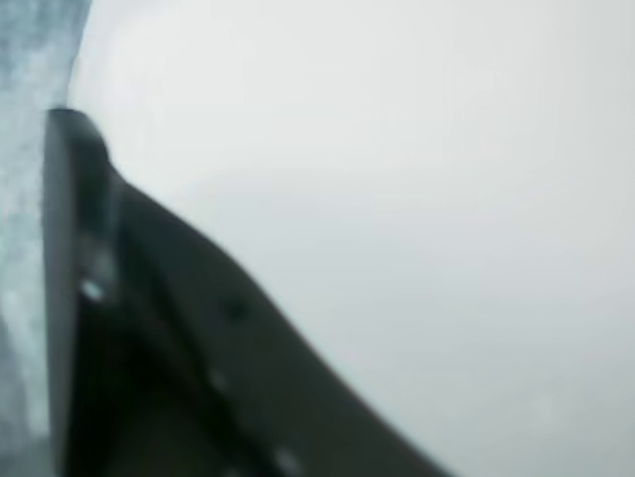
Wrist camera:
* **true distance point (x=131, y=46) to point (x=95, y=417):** 9 cm
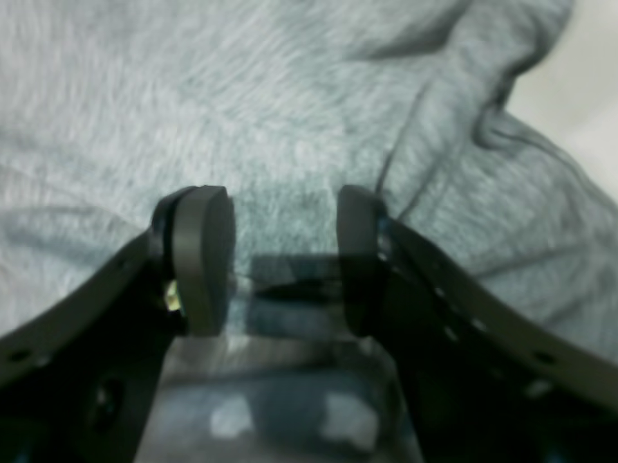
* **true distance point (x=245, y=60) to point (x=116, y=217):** 7 cm
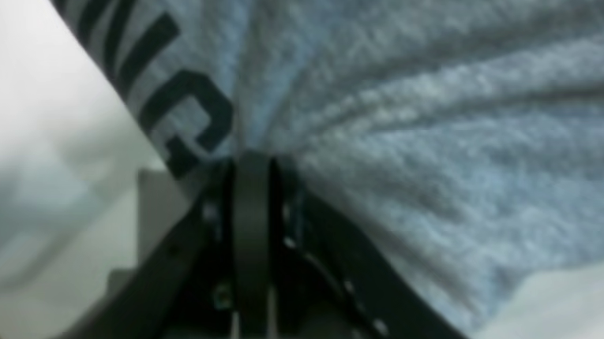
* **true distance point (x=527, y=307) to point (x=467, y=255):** 2 cm
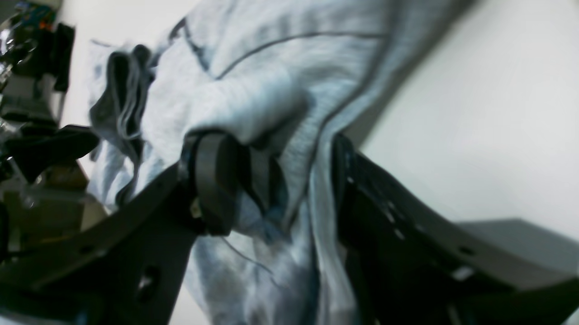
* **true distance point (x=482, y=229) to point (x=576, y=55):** 7 cm
